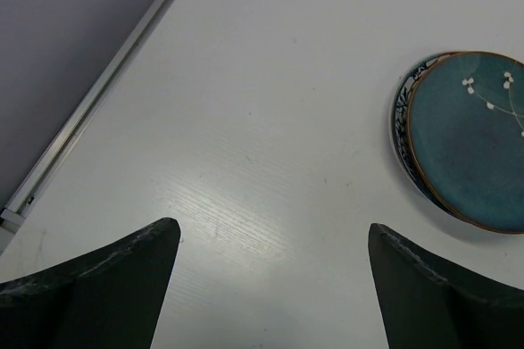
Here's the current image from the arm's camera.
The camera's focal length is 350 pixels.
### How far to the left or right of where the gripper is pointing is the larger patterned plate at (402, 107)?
right by 0.134 metres

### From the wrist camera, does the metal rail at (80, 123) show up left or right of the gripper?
left

